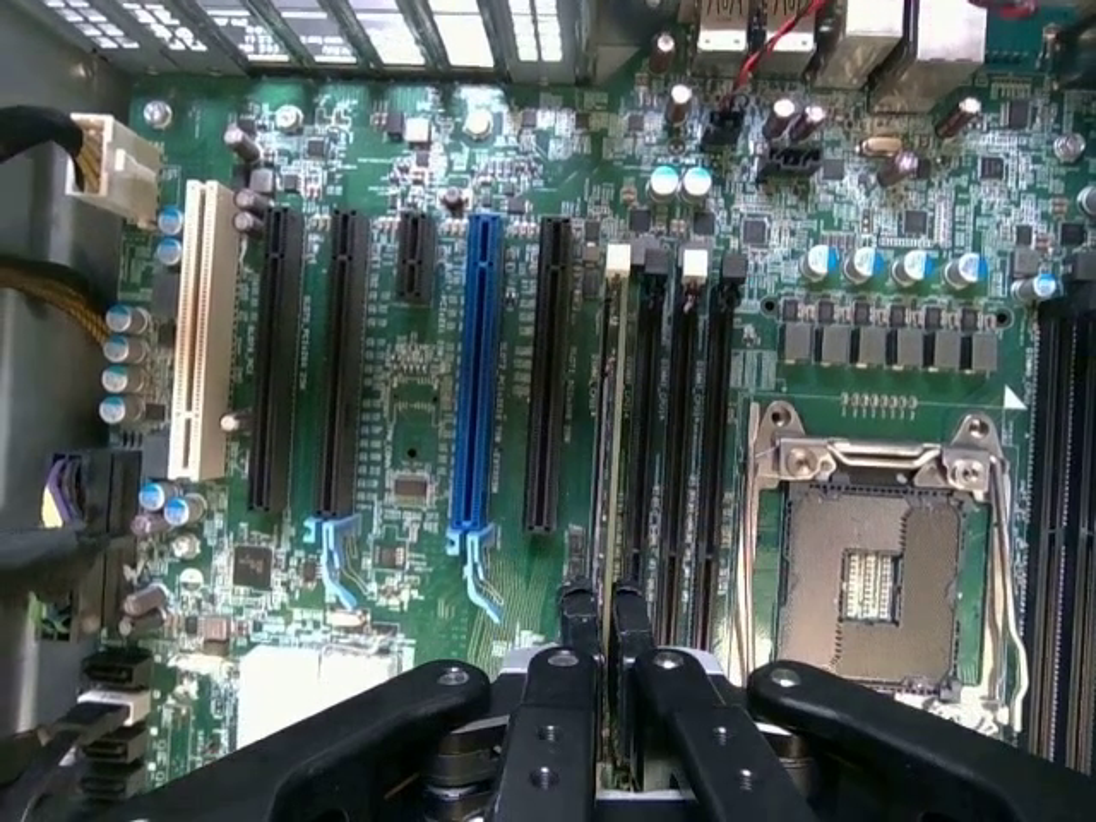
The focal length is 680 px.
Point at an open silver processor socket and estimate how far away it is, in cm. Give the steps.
Position in the image: (874, 574)
Endpoints: (735, 558), (1010, 575)
Size in pixels = √((1010 − 735)² + (575 − 558)²) = 276 px
Physical size ≈ 7.9 cm
Distance = focal length × physical size / size in pixels = 680 × 7.9 / 276 = 19.5 cm
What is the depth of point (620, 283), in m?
0.188
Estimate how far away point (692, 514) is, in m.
0.197
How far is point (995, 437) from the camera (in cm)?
19.3
